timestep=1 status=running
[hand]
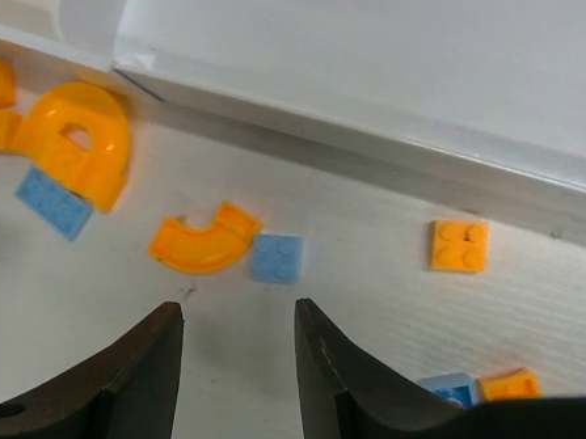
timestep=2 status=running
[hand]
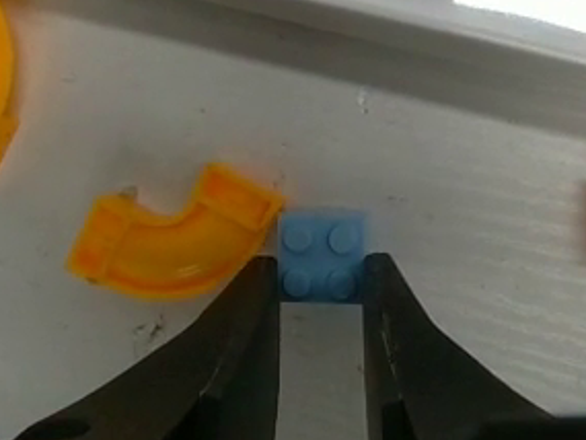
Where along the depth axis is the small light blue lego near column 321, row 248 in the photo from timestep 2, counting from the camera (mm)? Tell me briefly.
The depth is 149 millimeters.

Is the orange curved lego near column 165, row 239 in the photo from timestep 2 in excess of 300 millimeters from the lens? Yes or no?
No.

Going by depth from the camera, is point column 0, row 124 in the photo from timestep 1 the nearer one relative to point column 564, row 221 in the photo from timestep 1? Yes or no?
No.

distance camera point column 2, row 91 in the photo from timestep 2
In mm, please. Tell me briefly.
Estimated at 160 millimeters.

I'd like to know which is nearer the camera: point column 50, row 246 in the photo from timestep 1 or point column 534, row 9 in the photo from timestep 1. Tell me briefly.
Point column 534, row 9 in the photo from timestep 1 is nearer.

